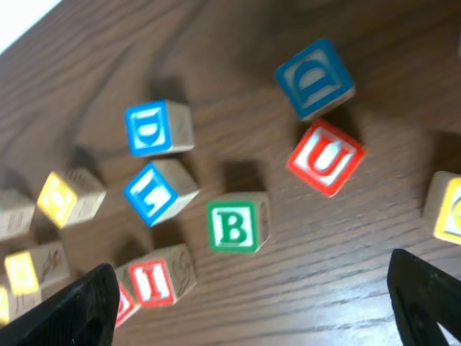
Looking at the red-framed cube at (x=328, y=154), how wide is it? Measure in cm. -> 3.0
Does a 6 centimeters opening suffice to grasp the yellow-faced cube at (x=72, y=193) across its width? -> Yes.
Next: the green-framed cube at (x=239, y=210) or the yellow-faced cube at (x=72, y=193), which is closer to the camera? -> green-framed cube
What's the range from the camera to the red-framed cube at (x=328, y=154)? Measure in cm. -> 15.8
